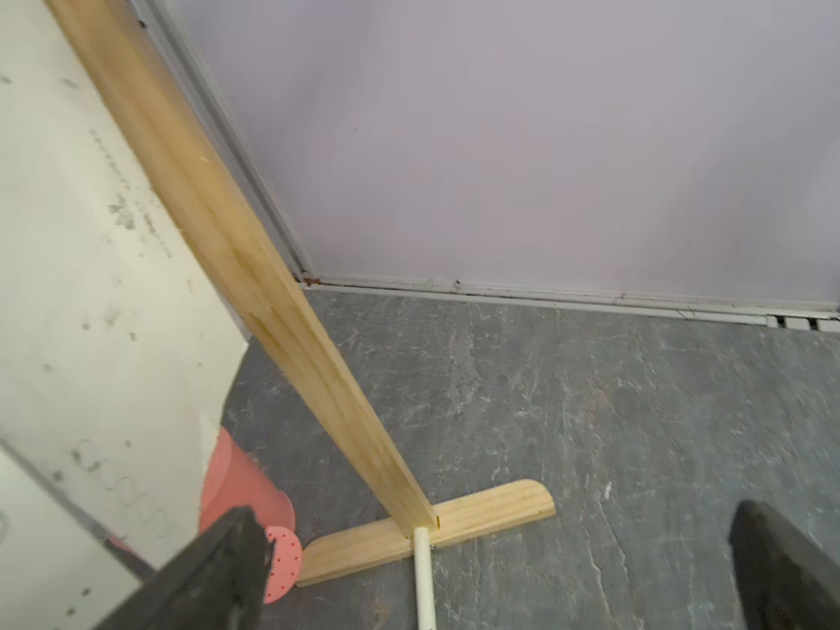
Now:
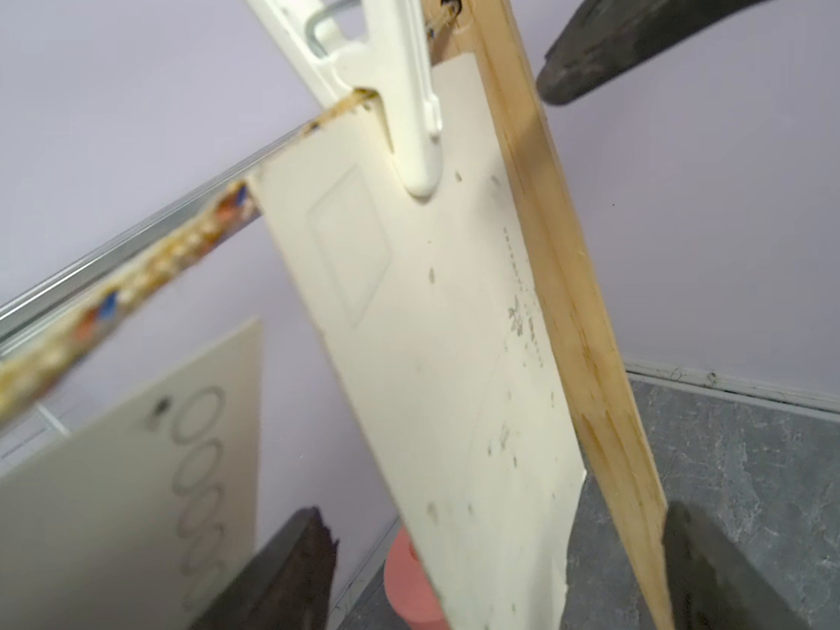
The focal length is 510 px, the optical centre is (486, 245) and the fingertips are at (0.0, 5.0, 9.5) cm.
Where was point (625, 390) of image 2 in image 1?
[284, 285]
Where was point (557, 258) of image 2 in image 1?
[180, 163]
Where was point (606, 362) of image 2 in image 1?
[258, 261]
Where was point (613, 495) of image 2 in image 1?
[300, 382]
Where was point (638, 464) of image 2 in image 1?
[314, 350]
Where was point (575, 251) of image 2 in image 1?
[199, 156]
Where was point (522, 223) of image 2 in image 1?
[122, 127]
